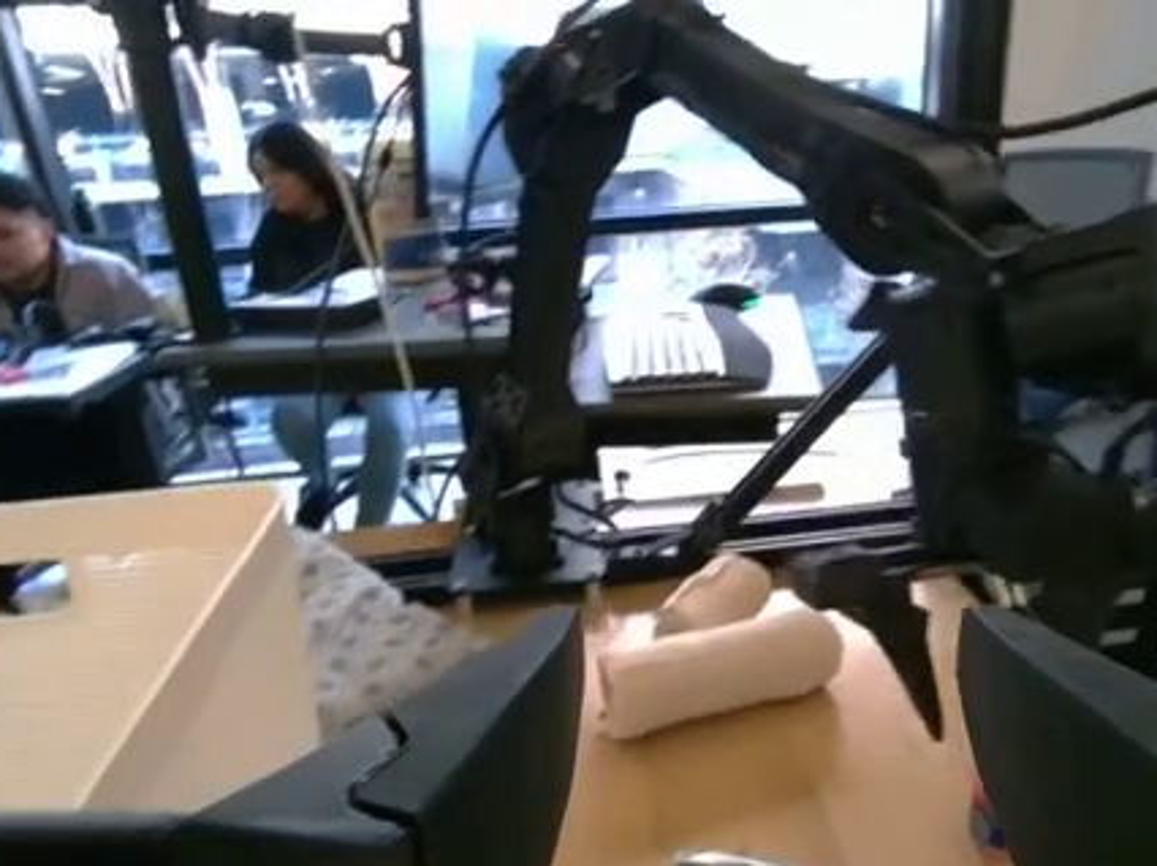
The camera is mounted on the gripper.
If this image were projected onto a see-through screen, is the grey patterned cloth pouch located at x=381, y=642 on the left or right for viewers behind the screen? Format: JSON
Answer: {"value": "right"}
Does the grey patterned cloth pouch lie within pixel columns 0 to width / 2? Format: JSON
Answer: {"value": "yes"}
